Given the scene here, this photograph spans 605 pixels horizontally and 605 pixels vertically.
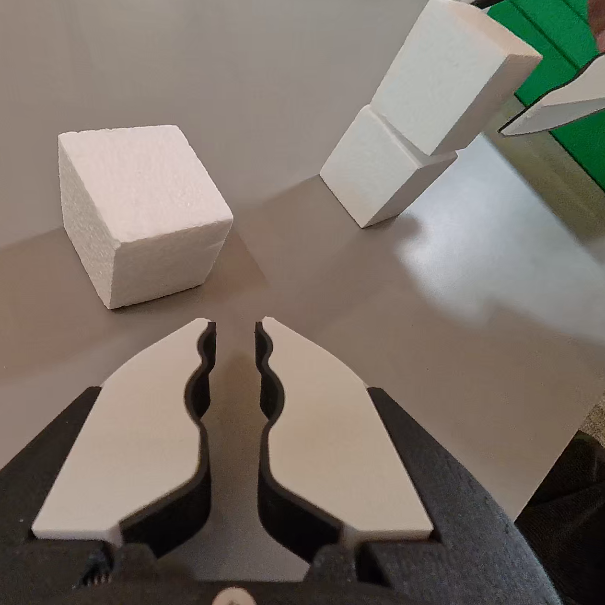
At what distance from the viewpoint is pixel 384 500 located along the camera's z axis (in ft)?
0.222

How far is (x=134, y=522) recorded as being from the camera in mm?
56

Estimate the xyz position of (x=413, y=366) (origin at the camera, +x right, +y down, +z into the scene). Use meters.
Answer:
(0.059, 0.039, 0.231)

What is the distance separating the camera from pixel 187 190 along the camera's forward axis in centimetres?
14.8

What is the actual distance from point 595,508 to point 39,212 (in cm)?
39.1

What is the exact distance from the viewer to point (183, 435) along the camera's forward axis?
0.244 feet

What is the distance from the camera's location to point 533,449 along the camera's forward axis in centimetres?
24.4

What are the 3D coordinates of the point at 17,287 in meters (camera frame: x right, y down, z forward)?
(-0.118, -0.006, 0.142)

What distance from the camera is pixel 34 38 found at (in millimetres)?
216

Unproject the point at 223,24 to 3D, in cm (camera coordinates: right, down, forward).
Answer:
(-6.6, -20.6, 31.6)

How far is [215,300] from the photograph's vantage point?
18.7 cm

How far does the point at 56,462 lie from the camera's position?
6.4 cm

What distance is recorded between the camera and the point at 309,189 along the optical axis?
0.267m
